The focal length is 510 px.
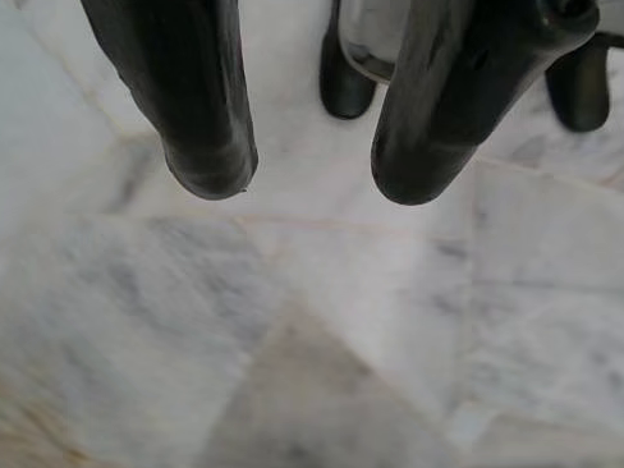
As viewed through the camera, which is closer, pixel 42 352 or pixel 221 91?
pixel 221 91

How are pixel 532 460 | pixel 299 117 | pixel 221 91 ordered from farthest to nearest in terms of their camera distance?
1. pixel 532 460
2. pixel 299 117
3. pixel 221 91

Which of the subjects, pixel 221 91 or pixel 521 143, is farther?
pixel 521 143

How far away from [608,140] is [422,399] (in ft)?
1.343

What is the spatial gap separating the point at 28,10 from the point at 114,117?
5.99 inches

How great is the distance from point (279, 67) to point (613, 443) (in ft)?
2.344

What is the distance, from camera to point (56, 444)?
0.645 meters

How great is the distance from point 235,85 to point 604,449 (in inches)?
34.53

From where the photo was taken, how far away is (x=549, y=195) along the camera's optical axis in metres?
0.642

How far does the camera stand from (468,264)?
64.7cm

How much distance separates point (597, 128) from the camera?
62.6cm

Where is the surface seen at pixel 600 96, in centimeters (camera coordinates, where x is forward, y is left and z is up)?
(60.7, -35.1, 16.7)

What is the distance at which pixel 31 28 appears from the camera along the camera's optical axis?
57.1 cm

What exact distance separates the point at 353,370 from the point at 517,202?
0.297m

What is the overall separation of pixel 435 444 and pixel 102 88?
2.013ft

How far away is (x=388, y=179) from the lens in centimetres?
9.9

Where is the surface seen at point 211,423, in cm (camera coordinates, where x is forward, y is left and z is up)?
(65.2, 12.7, -23.9)

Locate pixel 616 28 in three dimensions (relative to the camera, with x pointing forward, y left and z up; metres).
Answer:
(0.451, -0.278, 0.187)

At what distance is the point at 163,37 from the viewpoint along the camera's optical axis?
57mm

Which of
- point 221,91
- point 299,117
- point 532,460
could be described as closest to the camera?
point 221,91

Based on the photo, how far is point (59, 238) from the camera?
60.8cm

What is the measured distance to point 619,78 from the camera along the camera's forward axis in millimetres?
629
